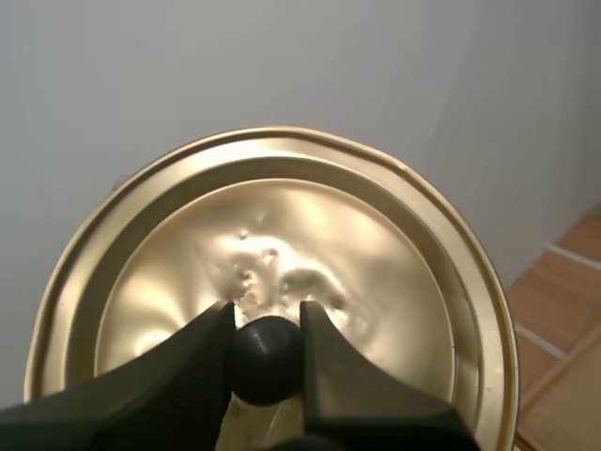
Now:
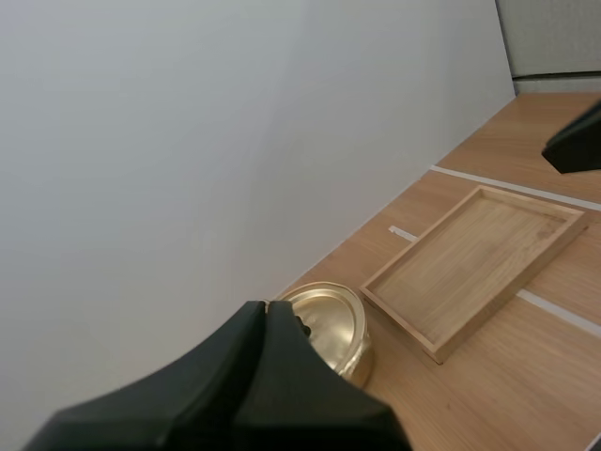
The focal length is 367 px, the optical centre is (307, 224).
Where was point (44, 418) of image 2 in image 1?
out of view
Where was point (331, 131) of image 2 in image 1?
hidden
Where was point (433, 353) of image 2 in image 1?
out of view
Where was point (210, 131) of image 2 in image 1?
hidden
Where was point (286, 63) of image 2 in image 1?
[420, 160]
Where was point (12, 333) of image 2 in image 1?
out of view
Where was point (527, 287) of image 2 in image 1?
out of view
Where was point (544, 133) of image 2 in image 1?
out of view
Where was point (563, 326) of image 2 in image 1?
out of view
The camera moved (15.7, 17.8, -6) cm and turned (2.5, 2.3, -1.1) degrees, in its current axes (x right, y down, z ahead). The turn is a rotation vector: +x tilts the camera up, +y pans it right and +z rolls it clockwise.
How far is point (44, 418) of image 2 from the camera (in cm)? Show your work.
In image 1: out of view, so can't triangulate
Estimated depth ≈ 54.9 cm
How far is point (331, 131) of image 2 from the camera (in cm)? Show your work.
In image 1: hidden, so can't triangulate
Estimated depth ≈ 60.5 cm
